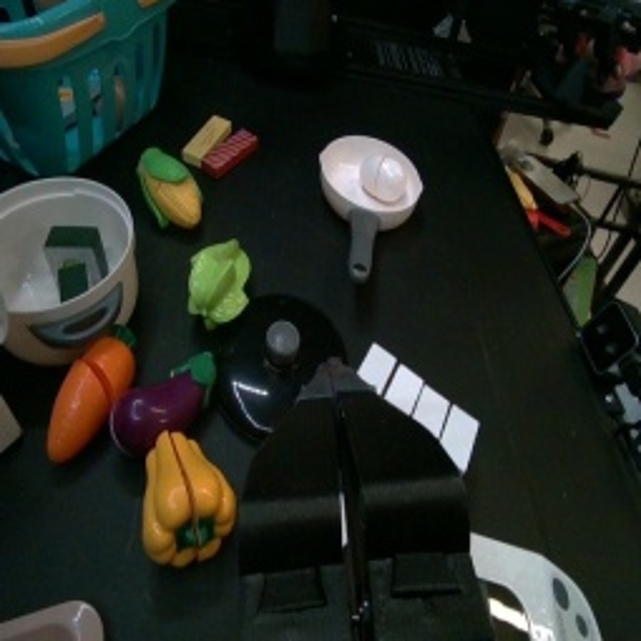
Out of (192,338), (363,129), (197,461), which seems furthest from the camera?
(363,129)

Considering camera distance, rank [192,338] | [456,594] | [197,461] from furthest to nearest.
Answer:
[192,338], [197,461], [456,594]

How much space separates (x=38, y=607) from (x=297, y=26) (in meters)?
0.640

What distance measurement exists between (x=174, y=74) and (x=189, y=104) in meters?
0.073

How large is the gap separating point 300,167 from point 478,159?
11.22 inches

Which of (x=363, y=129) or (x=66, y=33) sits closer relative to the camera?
(x=66, y=33)

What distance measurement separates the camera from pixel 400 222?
1.584 feet

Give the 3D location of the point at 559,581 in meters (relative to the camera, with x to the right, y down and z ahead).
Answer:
(0.162, 0.133, 0.263)

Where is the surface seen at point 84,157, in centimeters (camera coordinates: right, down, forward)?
(-27.0, -14.0, 44.8)

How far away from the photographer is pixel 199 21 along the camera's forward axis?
27.33 inches

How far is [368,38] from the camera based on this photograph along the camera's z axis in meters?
0.782

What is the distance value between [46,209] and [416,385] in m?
0.354

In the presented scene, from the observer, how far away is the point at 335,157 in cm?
51.1

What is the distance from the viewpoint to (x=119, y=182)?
46.0 cm

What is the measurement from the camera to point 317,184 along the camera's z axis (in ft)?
1.691

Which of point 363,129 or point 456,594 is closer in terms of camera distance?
point 456,594

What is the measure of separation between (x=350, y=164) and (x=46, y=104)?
0.334m

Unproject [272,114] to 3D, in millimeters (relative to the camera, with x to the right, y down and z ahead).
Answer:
(-71, -231, 589)

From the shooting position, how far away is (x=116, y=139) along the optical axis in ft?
1.620

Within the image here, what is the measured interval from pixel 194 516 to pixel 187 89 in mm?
507

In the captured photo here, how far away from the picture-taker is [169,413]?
0.929 feet

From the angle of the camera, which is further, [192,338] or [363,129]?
[363,129]

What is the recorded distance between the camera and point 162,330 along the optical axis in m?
0.365
